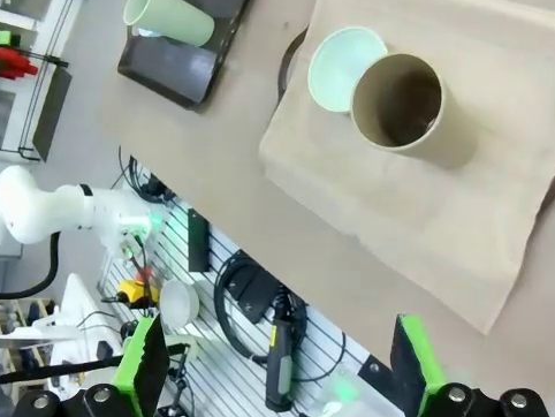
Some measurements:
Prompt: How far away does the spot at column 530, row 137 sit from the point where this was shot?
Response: 39 centimetres, roughly.

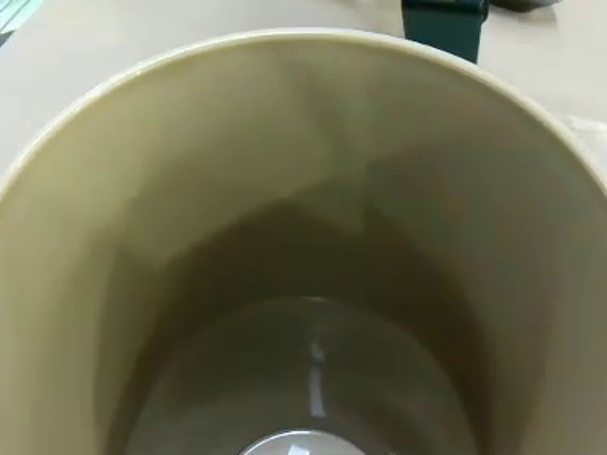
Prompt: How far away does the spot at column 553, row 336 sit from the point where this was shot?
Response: 10 centimetres, roughly.

